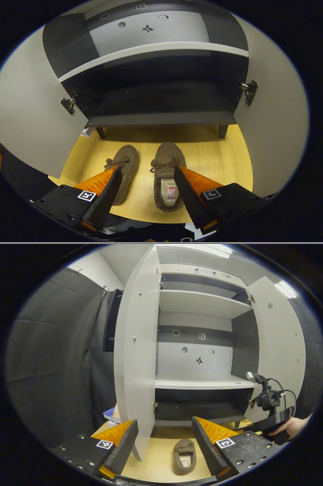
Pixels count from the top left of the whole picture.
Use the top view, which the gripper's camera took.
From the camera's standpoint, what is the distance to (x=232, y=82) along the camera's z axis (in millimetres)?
213

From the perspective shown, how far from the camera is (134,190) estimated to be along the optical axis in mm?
240

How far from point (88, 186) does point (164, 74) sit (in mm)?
500

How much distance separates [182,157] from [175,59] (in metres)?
0.418

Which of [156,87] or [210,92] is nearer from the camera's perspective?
[210,92]

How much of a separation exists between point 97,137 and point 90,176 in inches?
7.58

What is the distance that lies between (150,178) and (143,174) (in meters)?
0.024

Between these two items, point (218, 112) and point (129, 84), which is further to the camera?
point (129, 84)

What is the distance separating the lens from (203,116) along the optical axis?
0.843 feet

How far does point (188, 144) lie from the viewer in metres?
0.341

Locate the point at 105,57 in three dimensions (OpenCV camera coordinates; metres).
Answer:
(-0.095, -0.133, 0.143)

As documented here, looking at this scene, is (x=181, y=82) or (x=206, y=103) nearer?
(x=206, y=103)

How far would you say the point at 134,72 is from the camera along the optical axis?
0.443 m

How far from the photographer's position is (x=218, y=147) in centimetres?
31.2

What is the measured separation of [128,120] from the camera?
28.5cm

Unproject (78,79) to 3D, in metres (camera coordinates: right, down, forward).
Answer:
(-0.267, -0.162, 0.251)

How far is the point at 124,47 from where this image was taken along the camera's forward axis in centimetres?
33.7
